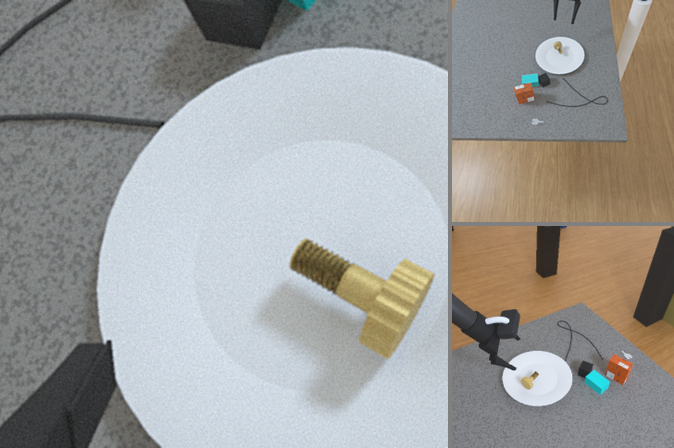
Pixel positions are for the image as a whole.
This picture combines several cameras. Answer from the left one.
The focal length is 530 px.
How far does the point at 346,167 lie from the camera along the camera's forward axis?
0.819ft

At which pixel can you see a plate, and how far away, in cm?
(370, 200), 24.0 cm

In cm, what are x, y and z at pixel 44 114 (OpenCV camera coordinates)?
(-10.7, -6.5, 32.5)

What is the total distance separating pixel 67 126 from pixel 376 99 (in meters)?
0.181

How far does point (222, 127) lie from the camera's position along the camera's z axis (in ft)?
0.890

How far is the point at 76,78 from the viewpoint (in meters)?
0.332

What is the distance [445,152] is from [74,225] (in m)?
0.196

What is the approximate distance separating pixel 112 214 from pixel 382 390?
15.3cm

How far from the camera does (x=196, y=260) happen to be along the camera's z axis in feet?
0.855

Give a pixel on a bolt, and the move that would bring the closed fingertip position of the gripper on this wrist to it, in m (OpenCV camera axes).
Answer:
[366,290], offset (0.035, 0.000, 0.101)

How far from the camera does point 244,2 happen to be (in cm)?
26.4

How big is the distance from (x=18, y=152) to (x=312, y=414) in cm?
23.0

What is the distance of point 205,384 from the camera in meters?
0.233

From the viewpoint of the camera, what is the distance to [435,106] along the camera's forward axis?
23.5cm

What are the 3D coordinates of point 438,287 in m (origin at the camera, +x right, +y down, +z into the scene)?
(0.092, 0.027, 0.218)

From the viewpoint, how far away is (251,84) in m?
0.270
